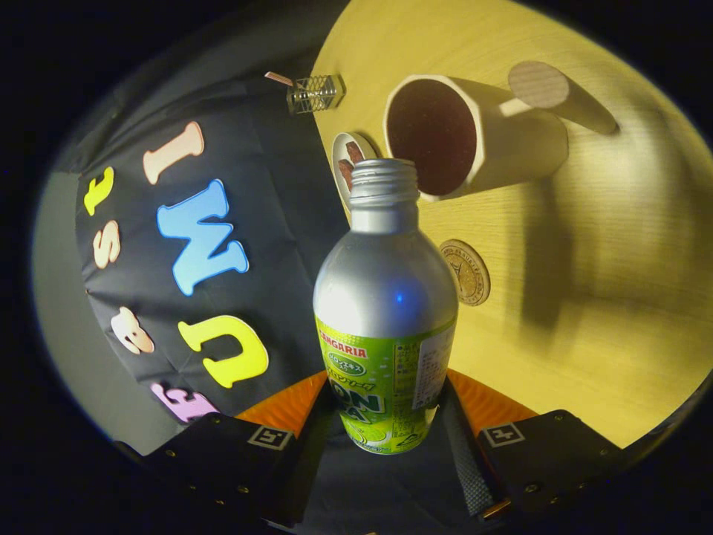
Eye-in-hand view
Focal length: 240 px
Hey, which is nearer the camera, the spot at (x=465, y=235) or the silver bottle located at (x=383, y=298)? the silver bottle located at (x=383, y=298)
Length of the straight line joining the spot at (x=184, y=316) and the silver bottle located at (x=383, y=298)? 34.3 in
I need to know which of the spot at (x=288, y=427) and the spot at (x=384, y=458) is farther from the camera. the spot at (x=384, y=458)
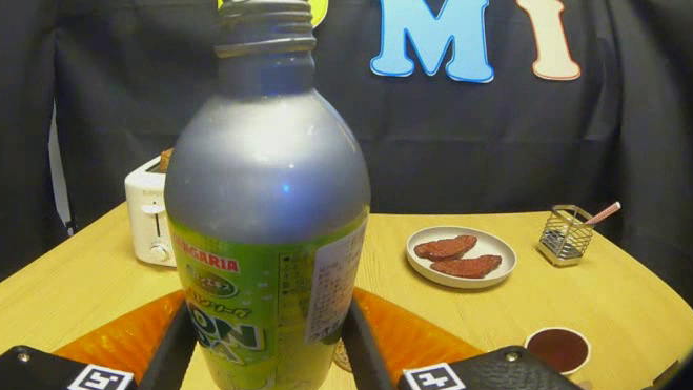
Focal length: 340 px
Hey, which is nearer the camera, the white toaster located at (x=148, y=217) or the silver bottle located at (x=266, y=185)? the silver bottle
Length of the straight line joining the white toaster located at (x=148, y=217) and the silver bottle located at (x=266, y=185)? 16.1 in
I need to know which of the white plate located at (x=462, y=255) and the spot at (x=39, y=316) is farther from the camera. the white plate located at (x=462, y=255)
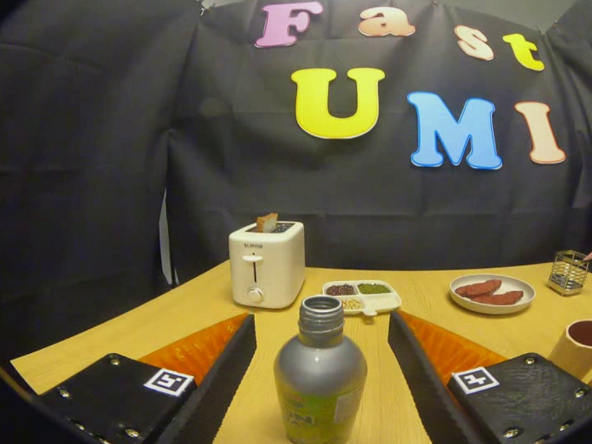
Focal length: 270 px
Hey, which is nearer the camera, the table located at (x=512, y=332) or the spot at (x=509, y=269)? the table located at (x=512, y=332)
Length of the straight line joining the spot at (x=426, y=26) and the table located at (x=512, y=332)? 46.2 in
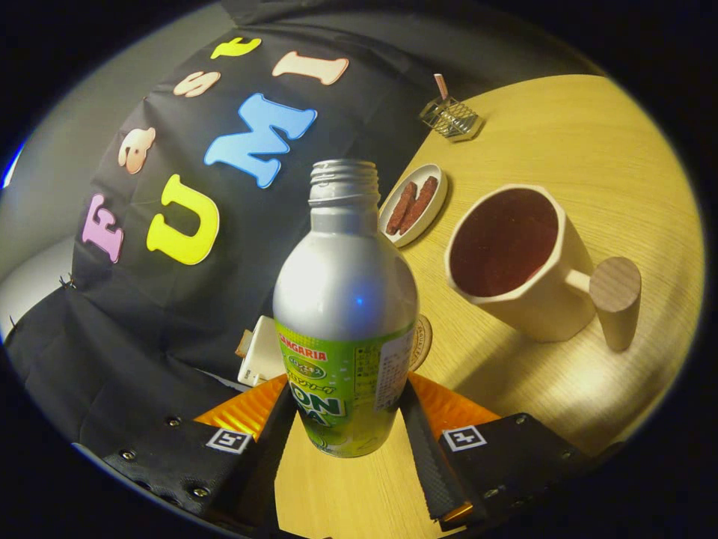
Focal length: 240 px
Hey, which is nearer the camera, the small white oval dish located at (x=414, y=204) or the silver bottle located at (x=345, y=300)? the silver bottle
Length of the straight line joining the silver bottle located at (x=345, y=300) and the small white oval dish located at (x=414, y=204)? 16.1 in
